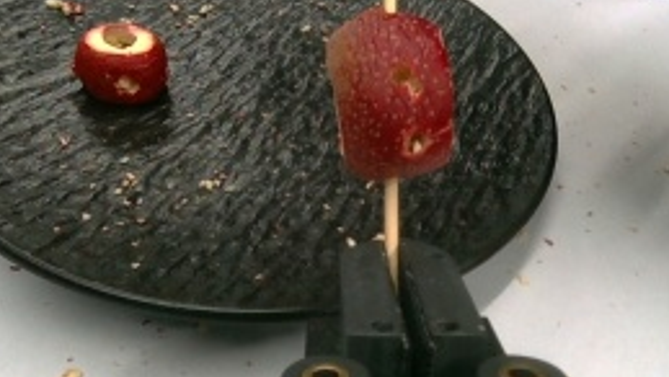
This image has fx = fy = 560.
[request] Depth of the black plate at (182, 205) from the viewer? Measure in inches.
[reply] I'd say 6.4 in.
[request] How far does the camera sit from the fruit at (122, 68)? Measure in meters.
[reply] Maybe 0.180 m.
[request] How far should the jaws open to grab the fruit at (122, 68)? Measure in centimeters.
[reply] 2.9 cm wide.
